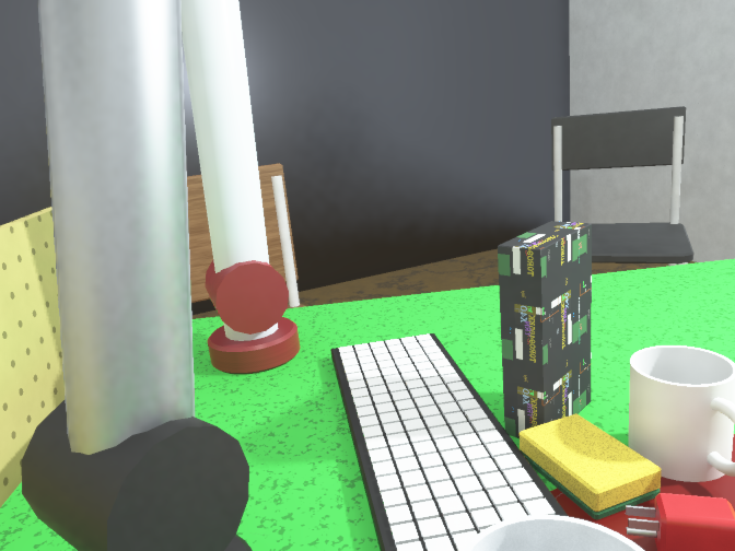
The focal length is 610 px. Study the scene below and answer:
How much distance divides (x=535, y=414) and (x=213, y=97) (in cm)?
45.8

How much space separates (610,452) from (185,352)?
12.90 inches

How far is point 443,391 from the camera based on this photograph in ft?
1.947

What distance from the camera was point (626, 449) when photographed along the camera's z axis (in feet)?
1.521

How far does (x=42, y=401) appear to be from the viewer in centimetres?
75.8

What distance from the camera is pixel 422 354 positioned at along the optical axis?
684 millimetres

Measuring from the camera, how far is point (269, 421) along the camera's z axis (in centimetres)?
60.6

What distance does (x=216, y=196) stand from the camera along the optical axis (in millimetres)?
683

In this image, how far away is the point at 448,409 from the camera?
0.560m

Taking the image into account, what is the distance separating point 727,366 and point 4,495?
72.3 centimetres

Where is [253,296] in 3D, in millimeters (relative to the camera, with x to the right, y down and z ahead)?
(-133, 25, 702)

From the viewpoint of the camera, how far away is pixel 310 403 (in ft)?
2.079

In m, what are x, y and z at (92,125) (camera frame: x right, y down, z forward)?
(-0.128, -0.070, 0.278)

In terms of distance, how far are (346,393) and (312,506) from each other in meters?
0.158

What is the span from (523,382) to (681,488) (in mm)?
136

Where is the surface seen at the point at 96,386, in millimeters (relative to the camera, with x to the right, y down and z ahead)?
(-135, 55, 298)

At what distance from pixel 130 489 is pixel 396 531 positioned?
0.196 m

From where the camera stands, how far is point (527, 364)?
19.99 inches
